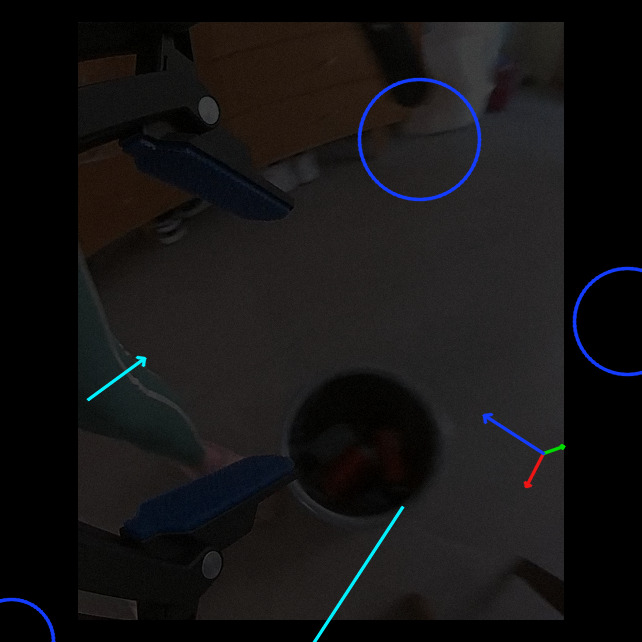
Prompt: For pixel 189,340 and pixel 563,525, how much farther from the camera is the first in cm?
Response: 29.4cm.

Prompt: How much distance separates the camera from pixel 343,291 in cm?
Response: 83.6cm.

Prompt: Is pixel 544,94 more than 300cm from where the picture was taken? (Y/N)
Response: N.

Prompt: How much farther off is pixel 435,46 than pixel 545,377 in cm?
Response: 33.4cm.

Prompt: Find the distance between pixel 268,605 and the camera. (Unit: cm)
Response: 49.8cm.

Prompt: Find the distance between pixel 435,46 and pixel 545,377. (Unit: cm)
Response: 106.0cm.

